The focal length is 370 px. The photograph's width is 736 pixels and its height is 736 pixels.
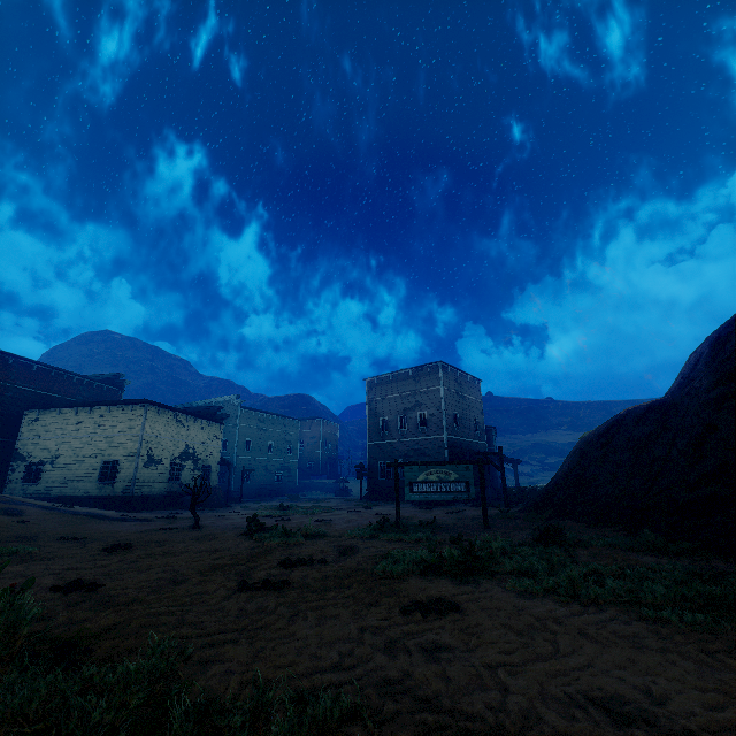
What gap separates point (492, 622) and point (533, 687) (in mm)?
1308

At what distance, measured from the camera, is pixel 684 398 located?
387 inches

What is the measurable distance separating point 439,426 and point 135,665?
27.7 metres

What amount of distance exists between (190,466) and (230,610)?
94.7ft

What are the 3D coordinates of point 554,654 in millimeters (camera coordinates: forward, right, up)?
(3297, 1674, -2571)

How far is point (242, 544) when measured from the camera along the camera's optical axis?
9.74m

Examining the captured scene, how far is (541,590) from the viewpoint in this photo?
16.4ft

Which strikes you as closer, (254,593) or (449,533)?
(254,593)

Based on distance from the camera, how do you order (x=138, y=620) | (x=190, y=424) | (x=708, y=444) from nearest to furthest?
(x=138, y=620) < (x=708, y=444) < (x=190, y=424)

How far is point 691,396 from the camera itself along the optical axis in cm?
959

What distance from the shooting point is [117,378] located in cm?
3841

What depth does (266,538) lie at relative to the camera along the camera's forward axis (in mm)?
10273

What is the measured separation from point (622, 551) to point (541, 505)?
7.22m

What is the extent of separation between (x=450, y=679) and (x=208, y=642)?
2.36 metres

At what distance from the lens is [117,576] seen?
252 inches

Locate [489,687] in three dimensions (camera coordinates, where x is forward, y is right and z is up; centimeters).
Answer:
(280, 92, -243)

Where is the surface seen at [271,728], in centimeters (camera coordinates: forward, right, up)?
(220, -57, -216)

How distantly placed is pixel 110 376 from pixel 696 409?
4557cm

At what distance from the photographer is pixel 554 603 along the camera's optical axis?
15.3 ft

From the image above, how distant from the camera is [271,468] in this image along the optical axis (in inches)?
1997

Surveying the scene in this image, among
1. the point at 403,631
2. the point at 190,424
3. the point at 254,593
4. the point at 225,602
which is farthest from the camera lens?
the point at 190,424

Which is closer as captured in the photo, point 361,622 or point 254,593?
point 361,622

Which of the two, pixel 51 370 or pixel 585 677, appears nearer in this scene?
pixel 585 677
